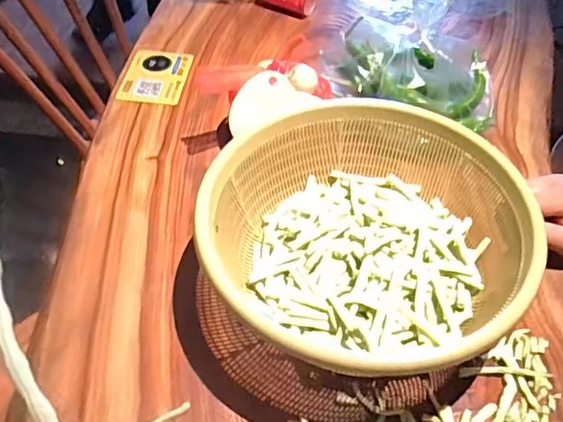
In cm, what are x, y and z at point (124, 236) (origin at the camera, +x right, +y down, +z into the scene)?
(-18.2, 3.0, 65.7)

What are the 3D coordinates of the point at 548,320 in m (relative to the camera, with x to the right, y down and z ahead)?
(0.285, 0.116, 0.579)

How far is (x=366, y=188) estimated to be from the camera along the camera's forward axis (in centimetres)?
66.2

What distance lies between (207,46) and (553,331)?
26.22 inches

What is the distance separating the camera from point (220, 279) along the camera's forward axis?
48.3cm

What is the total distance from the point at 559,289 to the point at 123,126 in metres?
0.59

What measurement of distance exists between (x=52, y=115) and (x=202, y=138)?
423 millimetres

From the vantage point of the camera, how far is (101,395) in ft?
1.75

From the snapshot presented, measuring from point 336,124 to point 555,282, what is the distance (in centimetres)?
30.7

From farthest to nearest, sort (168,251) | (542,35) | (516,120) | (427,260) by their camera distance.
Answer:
(542,35) → (516,120) → (168,251) → (427,260)

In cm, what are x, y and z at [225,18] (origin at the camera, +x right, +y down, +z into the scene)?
(-9.7, -33.5, 97.9)

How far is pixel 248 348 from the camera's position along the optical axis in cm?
56.1

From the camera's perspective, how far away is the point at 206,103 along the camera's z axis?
81.2 centimetres

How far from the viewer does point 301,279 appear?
576mm

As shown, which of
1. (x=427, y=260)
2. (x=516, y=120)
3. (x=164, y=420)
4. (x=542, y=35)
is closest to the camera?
(x=164, y=420)

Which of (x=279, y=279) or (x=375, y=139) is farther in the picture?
(x=375, y=139)

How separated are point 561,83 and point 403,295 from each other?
209.2cm

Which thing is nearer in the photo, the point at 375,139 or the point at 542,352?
the point at 542,352

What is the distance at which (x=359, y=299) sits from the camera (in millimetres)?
532

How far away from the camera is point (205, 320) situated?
1.904 feet

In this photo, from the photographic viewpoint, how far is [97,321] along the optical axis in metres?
0.59

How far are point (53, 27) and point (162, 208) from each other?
2.074 ft

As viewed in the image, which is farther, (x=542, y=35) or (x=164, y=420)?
(x=542, y=35)
